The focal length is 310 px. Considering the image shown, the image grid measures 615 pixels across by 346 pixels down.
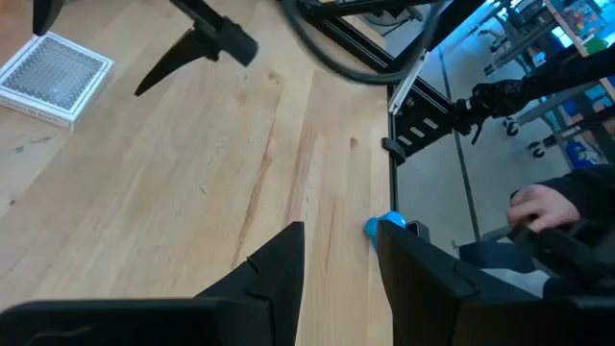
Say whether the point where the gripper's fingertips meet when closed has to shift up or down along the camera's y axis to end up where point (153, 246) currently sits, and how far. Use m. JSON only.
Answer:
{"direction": "down", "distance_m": 0.046}

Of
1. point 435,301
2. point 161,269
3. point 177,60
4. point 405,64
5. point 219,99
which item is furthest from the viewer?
point 405,64

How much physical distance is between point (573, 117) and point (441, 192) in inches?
95.60

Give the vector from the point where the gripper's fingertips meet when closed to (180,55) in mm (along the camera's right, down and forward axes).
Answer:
(-112, -114, 133)

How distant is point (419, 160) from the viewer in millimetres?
2373

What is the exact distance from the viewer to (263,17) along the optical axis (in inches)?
22.20

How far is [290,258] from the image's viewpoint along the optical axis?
0.250 ft

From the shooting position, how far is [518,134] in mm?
4007

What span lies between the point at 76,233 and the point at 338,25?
24.91 inches

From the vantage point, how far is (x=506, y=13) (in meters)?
4.535

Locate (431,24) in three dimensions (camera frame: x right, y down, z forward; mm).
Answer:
(249, -309, 630)

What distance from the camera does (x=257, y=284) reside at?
63 millimetres

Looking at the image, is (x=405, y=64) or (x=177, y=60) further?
(x=405, y=64)

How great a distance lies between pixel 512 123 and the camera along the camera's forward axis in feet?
12.328

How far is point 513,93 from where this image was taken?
71.0 cm

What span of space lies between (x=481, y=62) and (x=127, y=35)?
5.166 metres

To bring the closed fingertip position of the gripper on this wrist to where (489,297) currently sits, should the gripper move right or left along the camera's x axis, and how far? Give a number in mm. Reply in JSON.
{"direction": "right", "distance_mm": 23}

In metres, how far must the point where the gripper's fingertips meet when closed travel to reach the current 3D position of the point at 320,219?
0.312

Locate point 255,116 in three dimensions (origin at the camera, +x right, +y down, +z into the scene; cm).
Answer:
(-7.7, -8.4, 43.8)

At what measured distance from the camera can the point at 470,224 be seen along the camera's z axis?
237.1cm

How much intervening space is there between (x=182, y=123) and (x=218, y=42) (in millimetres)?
160

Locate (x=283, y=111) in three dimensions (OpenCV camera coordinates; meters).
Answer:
(-0.040, -0.100, 0.478)

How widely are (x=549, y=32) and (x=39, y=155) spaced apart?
535.3 centimetres

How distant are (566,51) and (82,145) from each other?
5.052m

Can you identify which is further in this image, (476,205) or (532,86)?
(476,205)

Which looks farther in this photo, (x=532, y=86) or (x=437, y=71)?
(x=437, y=71)

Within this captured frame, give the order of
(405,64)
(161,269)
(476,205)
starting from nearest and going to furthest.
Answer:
(161,269), (405,64), (476,205)
